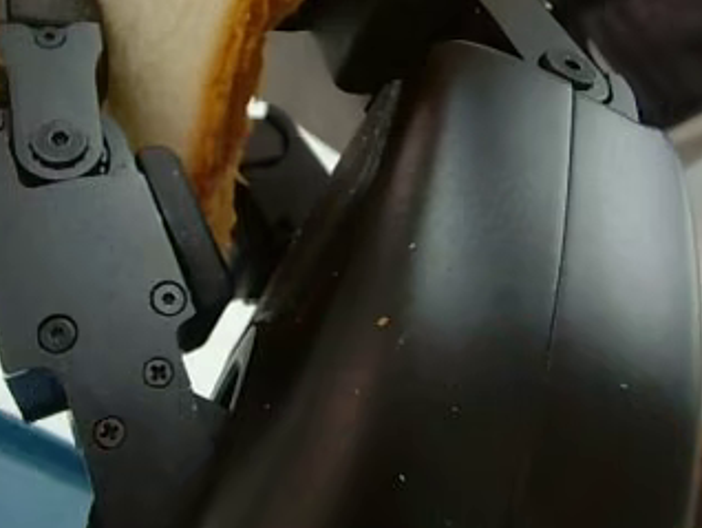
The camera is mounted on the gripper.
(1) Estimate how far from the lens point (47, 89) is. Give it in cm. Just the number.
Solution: 7.6
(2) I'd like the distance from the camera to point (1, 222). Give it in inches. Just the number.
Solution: 2.7
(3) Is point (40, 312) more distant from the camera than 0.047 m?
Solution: Yep
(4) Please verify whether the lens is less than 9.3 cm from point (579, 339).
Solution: Yep
